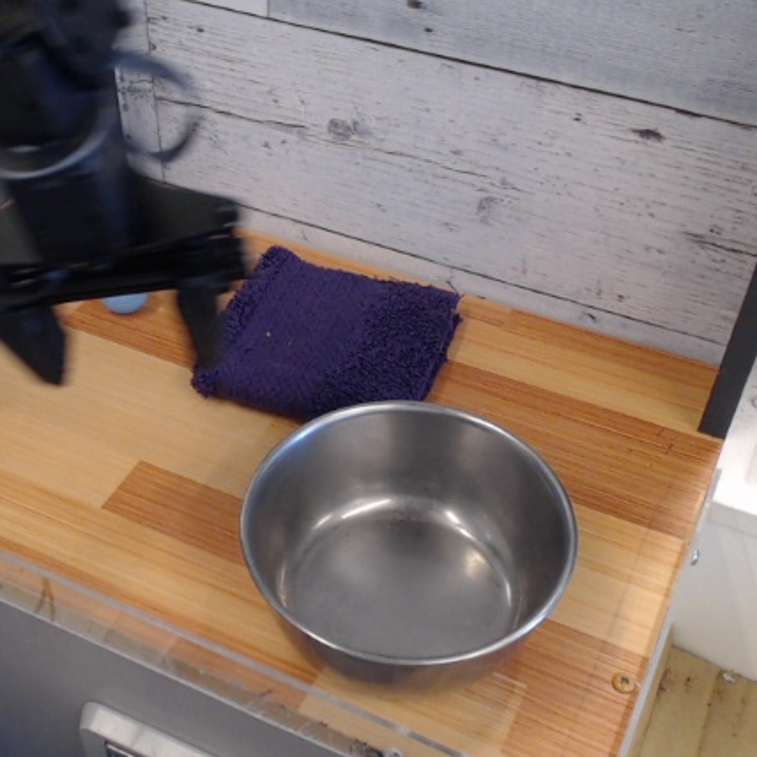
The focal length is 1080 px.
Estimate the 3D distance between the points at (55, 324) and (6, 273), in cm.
4.0
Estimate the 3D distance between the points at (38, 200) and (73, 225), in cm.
1.4
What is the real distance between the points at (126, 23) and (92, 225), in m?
0.060
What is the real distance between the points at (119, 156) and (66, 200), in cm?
3.7
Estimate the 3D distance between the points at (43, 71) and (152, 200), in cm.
7.3
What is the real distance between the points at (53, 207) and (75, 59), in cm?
5.4
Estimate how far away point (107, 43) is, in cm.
30.1
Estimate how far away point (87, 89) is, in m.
0.297
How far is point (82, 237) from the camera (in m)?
0.336
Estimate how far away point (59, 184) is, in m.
0.318
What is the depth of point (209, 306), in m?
0.363
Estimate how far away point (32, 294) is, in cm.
36.5
